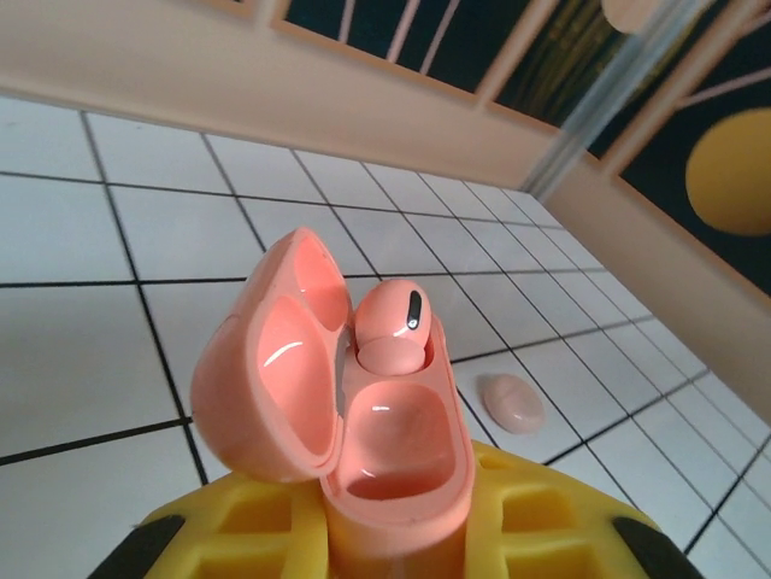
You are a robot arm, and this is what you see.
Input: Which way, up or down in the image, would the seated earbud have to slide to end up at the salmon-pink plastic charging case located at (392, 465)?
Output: down
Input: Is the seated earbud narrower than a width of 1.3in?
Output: yes
